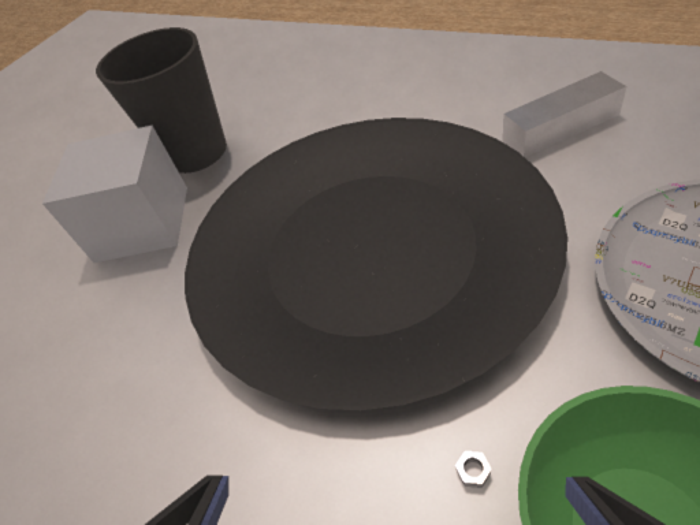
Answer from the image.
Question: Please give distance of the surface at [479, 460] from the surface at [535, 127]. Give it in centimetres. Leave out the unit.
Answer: 21.4

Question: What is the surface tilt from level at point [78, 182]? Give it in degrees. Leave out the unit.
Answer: 0

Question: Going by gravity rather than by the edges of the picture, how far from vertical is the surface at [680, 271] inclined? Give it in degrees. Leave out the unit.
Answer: 90

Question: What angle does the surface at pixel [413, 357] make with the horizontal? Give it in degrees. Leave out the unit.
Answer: 15

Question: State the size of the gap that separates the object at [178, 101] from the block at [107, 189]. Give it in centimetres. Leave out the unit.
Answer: 1.0

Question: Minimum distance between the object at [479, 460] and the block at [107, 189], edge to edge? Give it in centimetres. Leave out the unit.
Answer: 23.4

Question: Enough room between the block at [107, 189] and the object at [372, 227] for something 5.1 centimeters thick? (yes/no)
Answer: No.

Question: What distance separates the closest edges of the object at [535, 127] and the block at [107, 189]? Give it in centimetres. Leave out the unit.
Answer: 23.5

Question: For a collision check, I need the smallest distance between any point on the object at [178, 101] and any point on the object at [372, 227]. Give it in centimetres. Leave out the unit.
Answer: 5.1

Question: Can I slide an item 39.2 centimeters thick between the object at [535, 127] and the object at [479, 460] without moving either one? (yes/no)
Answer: No.

